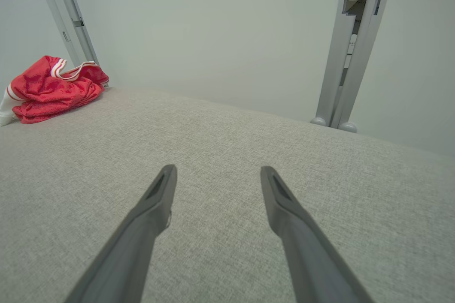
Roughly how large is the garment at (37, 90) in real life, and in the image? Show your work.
Actual span ≈ 18.9 cm
Opposite edges: (0, 105), (99, 67)
Span in the image = √((99 - 0)² + (105 - 67)²) = 106 px
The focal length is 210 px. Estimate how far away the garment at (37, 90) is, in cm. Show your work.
Depth = focal length · actual span / span in the image = 210 · 18.9 / 106 = 37.4 cm
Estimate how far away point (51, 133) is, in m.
0.303
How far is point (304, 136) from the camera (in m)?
0.245
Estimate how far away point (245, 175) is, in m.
0.192
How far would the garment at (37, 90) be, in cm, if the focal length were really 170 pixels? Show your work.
Depth = focal length · actual span / span in the image = 170 · 18.9 / 106 = 30.3 cm
